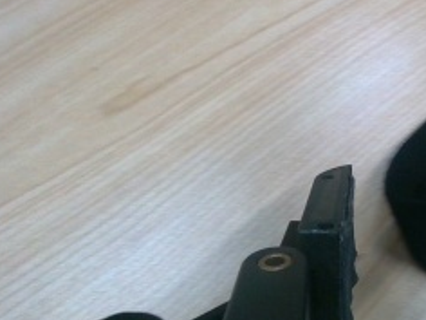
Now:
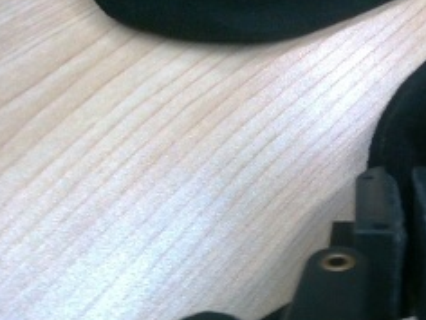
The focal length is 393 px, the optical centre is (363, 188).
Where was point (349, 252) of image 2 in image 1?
on the gripper
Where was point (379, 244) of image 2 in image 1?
on the gripper
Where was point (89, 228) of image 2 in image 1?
out of view
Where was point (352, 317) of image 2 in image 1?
on the gripper
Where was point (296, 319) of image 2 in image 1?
on the gripper
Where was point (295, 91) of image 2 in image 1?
out of view
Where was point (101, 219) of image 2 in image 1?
out of view
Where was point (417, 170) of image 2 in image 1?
on the gripper
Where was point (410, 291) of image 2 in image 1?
on the gripper
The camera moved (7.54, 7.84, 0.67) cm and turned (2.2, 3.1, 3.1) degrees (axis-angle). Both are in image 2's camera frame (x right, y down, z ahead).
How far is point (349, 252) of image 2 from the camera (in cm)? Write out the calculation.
Same point in image 1: it moves with the camera, so can't triangulate
Depth ~ 7.4 cm
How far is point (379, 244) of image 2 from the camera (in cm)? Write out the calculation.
Same point in image 1: it moves with the camera, so can't triangulate
Depth ~ 7.5 cm
